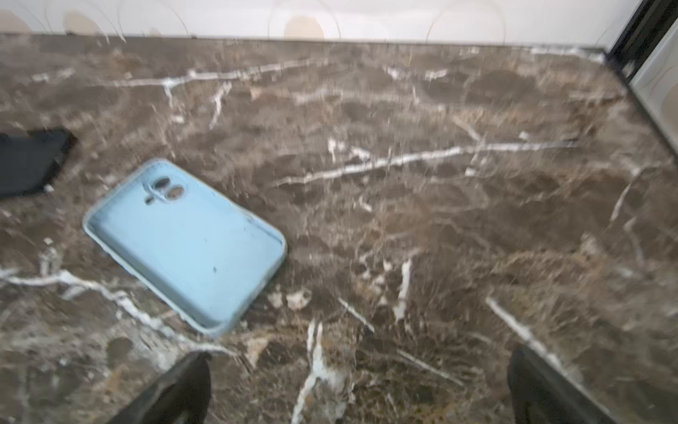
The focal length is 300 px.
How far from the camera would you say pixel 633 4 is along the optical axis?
1.065 ft

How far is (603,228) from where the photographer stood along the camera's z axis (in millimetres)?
212

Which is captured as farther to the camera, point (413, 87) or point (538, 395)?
point (413, 87)

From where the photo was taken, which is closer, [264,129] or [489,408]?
[489,408]

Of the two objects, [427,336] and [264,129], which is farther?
[264,129]

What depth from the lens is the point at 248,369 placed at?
18.8cm

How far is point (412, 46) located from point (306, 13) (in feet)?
0.502

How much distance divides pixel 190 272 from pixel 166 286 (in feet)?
0.053

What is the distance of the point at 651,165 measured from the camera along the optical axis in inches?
9.36

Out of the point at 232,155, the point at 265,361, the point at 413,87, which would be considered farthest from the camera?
the point at 413,87

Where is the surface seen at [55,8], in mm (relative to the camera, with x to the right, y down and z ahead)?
(-404, -274, 447)

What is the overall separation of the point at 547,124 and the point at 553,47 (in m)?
0.142

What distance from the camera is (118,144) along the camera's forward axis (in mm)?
301

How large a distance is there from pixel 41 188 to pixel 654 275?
0.474 m

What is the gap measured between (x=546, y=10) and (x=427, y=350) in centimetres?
40.8

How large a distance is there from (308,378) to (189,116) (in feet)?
0.864

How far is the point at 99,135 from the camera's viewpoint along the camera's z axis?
31.1 cm

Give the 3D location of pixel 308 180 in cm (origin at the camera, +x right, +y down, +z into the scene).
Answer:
(-2.4, -2.6, 25.9)

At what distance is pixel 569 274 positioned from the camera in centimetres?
19.8

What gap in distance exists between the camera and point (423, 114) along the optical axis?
292 mm

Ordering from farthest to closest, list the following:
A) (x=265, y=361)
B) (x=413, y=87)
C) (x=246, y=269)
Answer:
(x=413, y=87)
(x=246, y=269)
(x=265, y=361)

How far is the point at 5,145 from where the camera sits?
1.007 feet

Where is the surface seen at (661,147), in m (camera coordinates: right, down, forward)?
(0.287, -0.054, 0.247)
